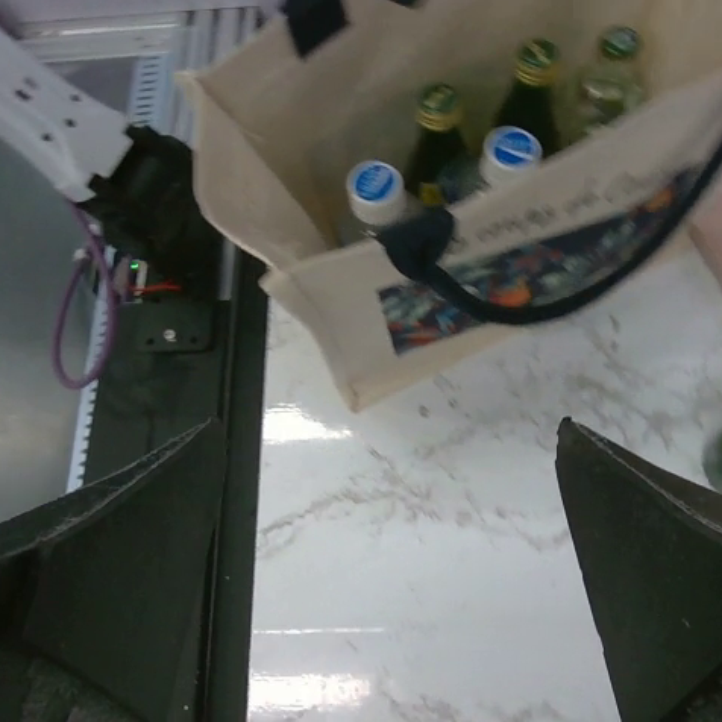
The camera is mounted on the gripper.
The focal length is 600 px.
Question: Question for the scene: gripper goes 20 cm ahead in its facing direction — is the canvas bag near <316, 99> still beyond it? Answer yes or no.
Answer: yes

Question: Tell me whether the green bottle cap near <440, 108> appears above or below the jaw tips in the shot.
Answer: above

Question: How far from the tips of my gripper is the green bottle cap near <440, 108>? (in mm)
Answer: 290 mm

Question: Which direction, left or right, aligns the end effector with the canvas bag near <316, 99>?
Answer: left

